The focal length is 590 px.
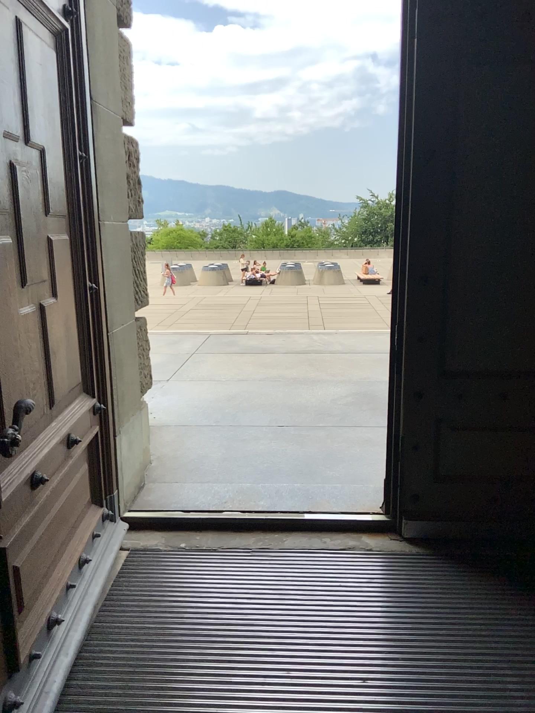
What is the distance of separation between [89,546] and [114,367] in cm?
82

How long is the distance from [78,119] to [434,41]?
1467 millimetres

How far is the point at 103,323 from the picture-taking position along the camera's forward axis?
2.62 meters

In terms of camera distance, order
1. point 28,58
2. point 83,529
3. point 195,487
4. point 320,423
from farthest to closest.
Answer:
point 320,423
point 195,487
point 83,529
point 28,58

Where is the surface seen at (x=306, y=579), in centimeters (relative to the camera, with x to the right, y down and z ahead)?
(16, 95, 251)

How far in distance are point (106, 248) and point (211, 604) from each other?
1.59 meters

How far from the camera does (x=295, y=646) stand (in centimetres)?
211

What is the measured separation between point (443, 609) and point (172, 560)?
1164mm

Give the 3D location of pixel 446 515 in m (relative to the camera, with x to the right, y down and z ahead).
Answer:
(0.84, 0.76, 2.81)

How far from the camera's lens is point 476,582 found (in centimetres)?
248

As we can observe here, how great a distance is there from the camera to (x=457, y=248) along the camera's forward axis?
2.57 metres

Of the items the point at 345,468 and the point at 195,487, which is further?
the point at 345,468

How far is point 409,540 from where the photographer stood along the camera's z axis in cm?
280

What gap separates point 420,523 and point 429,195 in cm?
151

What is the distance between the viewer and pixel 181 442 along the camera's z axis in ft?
13.2

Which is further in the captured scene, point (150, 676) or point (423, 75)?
point (423, 75)

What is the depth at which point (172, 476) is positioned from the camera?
11.4ft

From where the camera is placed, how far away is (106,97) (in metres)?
2.63

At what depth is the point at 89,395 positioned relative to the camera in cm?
246

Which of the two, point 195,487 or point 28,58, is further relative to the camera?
point 195,487

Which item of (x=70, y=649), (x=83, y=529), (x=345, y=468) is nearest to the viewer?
(x=70, y=649)

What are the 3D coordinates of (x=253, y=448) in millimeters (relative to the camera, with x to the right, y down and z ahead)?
(-100, 622, 3916)

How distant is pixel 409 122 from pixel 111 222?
4.58 ft
